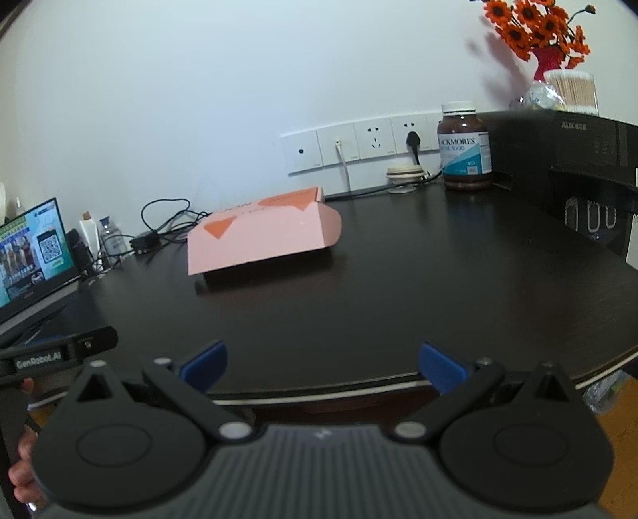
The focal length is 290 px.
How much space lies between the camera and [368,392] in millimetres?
155

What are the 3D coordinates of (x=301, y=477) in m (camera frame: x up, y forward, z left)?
(-0.037, 0.041, 0.003)

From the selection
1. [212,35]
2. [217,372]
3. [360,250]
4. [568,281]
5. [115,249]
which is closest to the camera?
[217,372]

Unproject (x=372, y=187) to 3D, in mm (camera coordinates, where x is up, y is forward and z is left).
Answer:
(166, 665, -123)

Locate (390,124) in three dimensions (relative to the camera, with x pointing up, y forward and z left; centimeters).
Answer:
(30.9, 61.6, -16.1)

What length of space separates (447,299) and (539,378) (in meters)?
0.151

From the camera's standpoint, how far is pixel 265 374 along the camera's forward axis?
0.591 feet

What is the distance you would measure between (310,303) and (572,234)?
0.313m

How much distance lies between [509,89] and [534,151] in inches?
13.86

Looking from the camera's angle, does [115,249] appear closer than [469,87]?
No

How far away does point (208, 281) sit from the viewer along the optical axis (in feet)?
1.151

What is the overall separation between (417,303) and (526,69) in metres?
0.775

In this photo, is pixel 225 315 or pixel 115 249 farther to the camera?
pixel 115 249

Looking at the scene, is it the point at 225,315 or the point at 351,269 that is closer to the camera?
the point at 225,315

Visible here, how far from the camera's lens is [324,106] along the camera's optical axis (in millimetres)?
616

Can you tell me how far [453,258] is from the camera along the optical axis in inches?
10.59

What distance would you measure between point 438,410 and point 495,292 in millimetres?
179

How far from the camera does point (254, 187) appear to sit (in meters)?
0.697

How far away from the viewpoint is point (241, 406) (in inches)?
6.46

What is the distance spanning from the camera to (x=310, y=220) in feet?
1.097

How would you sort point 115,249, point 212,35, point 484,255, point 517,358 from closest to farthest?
point 517,358, point 484,255, point 212,35, point 115,249

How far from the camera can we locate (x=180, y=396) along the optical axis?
2.58 inches

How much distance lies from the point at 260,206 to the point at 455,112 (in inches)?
15.04
